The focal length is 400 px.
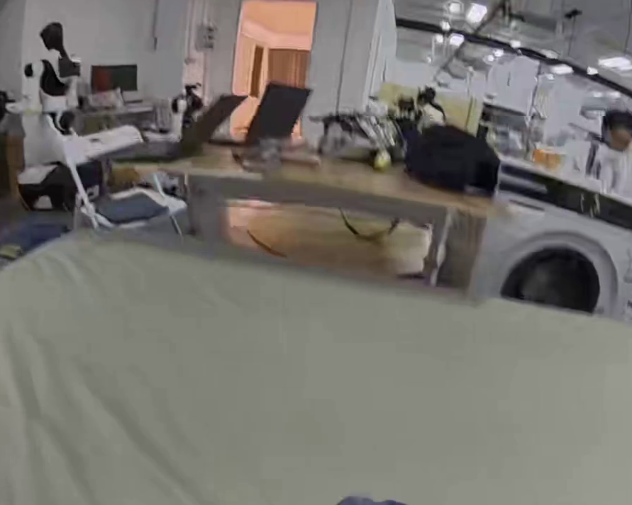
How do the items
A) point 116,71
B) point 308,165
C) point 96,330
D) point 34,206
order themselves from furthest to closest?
point 116,71
point 34,206
point 308,165
point 96,330

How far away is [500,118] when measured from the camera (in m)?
6.84

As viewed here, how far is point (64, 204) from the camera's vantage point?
285.2 centimetres

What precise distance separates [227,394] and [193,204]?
0.88 metres

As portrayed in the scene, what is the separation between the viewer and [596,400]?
515 mm

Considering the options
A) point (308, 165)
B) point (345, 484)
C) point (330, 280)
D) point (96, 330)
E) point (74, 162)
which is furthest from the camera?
point (74, 162)

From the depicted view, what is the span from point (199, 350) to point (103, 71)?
4766 millimetres

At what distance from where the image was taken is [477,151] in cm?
101.1

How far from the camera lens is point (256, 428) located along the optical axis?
0.41 meters

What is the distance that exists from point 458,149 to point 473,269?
14.40 inches

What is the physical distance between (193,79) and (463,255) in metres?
5.34

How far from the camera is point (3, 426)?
35.2 centimetres

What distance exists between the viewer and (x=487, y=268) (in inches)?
44.99

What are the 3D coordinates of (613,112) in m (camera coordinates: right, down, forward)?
(1.460, -0.809, 1.636)

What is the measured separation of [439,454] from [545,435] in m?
0.17

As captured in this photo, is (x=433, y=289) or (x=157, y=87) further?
(x=157, y=87)

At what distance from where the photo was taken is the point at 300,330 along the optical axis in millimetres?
623

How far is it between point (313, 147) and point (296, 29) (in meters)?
5.28

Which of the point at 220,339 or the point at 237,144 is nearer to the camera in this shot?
the point at 220,339

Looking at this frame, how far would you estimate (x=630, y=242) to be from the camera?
1.00m

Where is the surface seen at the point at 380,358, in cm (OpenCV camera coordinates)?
(9.5, 15.5, 57.6)

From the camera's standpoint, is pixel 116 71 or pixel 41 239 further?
pixel 116 71

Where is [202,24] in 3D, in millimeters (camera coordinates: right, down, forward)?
(-1623, -3314, 5169)
